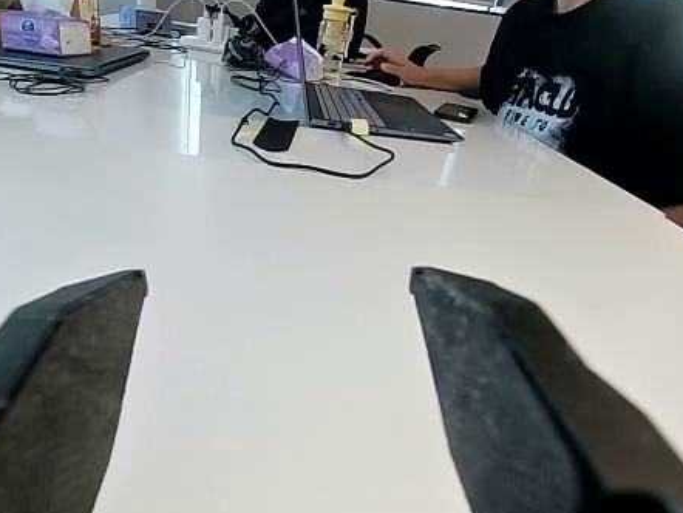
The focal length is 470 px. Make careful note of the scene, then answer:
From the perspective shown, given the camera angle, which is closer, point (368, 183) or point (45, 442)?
point (45, 442)

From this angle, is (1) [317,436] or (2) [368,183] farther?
(2) [368,183]

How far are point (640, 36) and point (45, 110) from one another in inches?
34.44

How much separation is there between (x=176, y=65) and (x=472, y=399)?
3.423ft

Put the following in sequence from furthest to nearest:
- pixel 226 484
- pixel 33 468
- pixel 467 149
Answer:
1. pixel 467 149
2. pixel 226 484
3. pixel 33 468

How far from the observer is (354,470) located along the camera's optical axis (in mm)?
203

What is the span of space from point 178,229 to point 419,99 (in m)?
0.790

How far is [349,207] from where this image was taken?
1.499 feet

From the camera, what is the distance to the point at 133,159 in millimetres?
465

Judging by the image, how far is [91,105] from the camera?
61.1 cm

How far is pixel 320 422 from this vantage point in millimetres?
222

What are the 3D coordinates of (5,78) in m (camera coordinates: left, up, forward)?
(0.496, 0.265, 0.648)

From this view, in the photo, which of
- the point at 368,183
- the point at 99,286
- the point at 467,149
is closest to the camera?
the point at 99,286

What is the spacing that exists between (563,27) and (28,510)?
3.335 feet

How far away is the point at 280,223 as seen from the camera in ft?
1.313

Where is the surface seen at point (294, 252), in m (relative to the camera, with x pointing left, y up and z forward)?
(0.037, 0.003, 0.358)

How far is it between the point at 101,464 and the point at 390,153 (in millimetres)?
608

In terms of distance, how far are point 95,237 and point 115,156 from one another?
0.579 feet

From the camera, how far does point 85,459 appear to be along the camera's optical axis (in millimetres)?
70

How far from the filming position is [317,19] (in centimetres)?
121.1

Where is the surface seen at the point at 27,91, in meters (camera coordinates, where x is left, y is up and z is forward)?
(0.439, 0.231, 0.616)

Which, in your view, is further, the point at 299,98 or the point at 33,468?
the point at 299,98

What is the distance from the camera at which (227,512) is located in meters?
0.173
